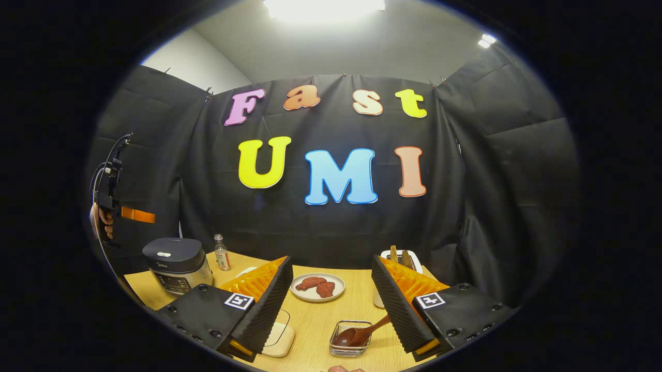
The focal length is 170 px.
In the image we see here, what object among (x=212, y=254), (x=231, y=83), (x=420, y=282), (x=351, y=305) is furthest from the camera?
(x=231, y=83)

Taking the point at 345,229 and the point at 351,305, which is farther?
the point at 345,229

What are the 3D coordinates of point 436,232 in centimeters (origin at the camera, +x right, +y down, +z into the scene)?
(58.8, 27.7, 77.7)

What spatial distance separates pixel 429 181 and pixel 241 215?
1.095 meters

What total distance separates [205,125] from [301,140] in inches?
31.62

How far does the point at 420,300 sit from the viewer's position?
0.199 ft

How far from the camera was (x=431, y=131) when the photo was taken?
86.5 cm

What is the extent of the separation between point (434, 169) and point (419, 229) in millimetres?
398

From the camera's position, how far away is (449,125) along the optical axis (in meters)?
0.799

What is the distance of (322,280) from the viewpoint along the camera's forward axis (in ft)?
1.934

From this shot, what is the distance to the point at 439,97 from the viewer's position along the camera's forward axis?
0.856 metres

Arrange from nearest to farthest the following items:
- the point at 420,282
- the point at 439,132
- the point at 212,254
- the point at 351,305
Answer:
the point at 420,282, the point at 351,305, the point at 212,254, the point at 439,132

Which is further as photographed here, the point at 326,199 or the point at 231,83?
the point at 231,83

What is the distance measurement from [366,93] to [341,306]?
1.283 meters

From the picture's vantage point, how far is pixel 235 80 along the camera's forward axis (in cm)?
143.1

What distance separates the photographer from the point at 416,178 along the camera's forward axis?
824 millimetres

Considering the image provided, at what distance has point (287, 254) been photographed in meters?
0.821

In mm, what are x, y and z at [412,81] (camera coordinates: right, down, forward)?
(637, -979, 933)

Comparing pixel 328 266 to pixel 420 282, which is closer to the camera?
pixel 420 282

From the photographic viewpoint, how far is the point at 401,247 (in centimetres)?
80.0

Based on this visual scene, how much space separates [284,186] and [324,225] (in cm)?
30.8

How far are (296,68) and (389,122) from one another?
1758 mm

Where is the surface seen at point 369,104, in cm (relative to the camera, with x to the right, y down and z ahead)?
(23.0, -61.3, 90.2)
